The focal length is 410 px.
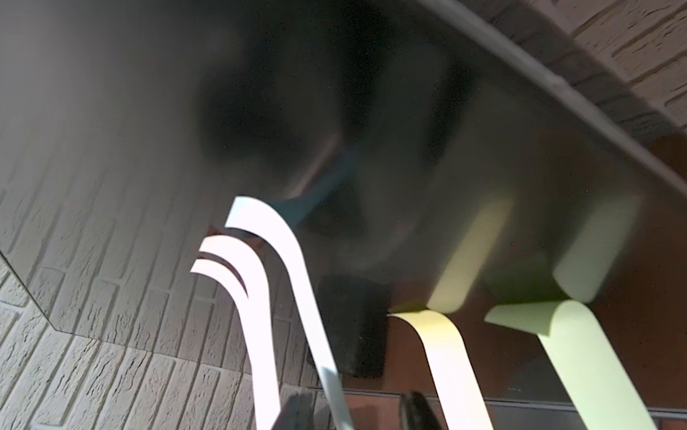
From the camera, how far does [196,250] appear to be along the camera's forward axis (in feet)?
0.43

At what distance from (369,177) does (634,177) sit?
42mm

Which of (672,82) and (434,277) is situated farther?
(672,82)

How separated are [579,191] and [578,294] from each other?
51 mm

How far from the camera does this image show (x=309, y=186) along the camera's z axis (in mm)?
84

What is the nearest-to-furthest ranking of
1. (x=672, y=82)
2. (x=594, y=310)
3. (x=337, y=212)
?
1. (x=337, y=212)
2. (x=594, y=310)
3. (x=672, y=82)

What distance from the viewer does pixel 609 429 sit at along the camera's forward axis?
11.4cm

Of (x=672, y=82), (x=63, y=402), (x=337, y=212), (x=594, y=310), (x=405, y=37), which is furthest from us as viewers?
(x=63, y=402)

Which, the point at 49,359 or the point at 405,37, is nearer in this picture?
the point at 405,37

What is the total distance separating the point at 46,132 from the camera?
0.08m

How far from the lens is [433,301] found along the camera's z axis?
5.24 inches

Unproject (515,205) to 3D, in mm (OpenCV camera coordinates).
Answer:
(31, -2, 74)

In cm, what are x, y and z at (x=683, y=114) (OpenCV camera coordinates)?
(37.1, -10.2, 42.9)

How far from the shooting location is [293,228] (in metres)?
0.10

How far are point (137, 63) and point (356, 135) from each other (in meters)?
0.03

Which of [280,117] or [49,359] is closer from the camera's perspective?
[280,117]

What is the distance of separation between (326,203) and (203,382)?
2.981 feet

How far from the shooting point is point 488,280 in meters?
0.11

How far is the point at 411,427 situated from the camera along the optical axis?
8.4 centimetres

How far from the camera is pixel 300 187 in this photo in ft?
0.28

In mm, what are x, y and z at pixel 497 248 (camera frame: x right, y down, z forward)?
(34, 7, 91)

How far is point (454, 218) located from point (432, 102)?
0.03 m

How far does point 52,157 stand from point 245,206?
0.140 feet
